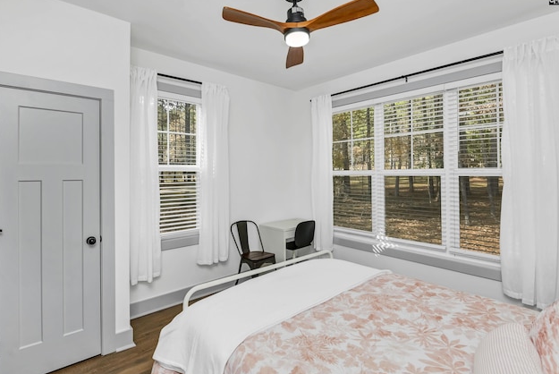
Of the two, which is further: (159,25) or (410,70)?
(410,70)

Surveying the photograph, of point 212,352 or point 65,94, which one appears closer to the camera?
point 212,352

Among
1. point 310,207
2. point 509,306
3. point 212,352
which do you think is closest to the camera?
point 212,352

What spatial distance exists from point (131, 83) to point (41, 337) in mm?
2207

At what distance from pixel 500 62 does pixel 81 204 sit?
3662mm

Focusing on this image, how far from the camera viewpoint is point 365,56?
10.2 ft

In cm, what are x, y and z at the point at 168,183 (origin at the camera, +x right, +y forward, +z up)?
(-120, 314, 3)

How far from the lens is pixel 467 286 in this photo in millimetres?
2736

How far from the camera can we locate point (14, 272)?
197cm

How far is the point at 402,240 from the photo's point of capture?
10.7 ft

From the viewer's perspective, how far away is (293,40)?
6.07 ft

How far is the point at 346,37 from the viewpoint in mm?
2661

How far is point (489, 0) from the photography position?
2110 mm

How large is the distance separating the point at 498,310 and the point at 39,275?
9.84 feet

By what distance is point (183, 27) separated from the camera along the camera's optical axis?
2486mm

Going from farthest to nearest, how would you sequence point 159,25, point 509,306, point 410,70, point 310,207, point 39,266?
point 310,207 → point 410,70 → point 159,25 → point 39,266 → point 509,306

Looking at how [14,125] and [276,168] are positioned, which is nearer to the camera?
[14,125]

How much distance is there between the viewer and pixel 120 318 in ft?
7.81

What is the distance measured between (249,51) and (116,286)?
2506 mm

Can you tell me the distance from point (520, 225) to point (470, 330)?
4.67 feet

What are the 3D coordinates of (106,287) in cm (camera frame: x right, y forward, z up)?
(-137, 230, -80)

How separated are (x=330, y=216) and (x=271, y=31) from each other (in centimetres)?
227

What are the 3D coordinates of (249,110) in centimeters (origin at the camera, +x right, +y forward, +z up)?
(-40, 384, 102)
